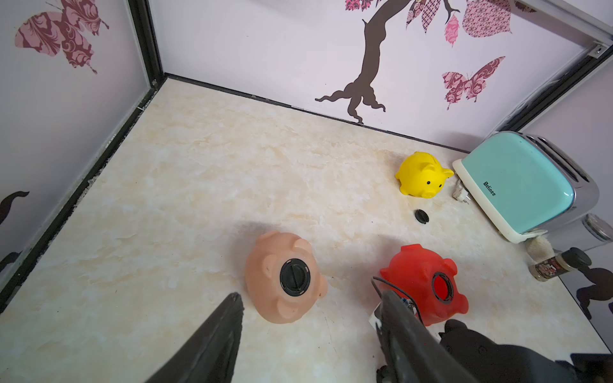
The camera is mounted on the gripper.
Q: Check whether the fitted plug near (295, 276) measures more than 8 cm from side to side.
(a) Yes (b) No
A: b
